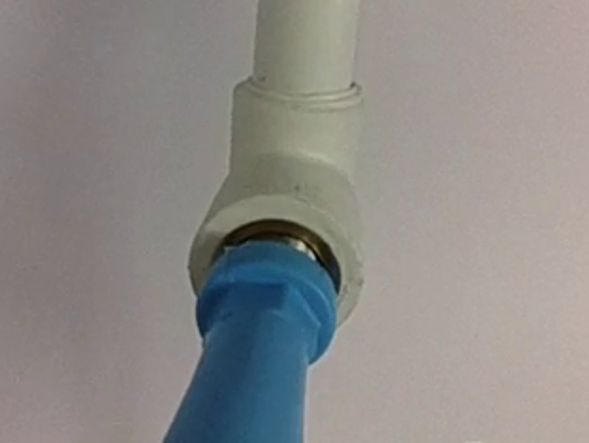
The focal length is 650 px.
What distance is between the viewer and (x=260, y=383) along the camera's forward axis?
0.311 ft

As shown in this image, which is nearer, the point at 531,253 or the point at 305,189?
the point at 305,189

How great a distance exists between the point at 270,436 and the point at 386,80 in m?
0.524

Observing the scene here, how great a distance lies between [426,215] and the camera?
1.897 feet

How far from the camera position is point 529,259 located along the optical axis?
0.582 m

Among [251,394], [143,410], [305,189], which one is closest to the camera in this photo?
[251,394]

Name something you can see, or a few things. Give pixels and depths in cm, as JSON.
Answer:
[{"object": "bright blue plastic faucet", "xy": [251, 434], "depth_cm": 8.5}]

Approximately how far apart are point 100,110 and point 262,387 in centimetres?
51.8

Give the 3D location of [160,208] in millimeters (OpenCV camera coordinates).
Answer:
(-118, -11, 568)

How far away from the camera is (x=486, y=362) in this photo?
22.77 inches

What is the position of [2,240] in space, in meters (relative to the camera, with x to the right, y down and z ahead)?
(-0.269, 0.022, 0.560)

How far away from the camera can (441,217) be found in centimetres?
57.9

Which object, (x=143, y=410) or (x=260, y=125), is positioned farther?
(x=143, y=410)

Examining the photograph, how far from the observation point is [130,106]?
568 mm

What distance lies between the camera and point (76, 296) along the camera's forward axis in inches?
22.16

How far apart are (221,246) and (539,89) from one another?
0.533 m

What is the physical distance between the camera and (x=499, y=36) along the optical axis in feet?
1.919

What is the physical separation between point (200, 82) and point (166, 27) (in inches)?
2.45
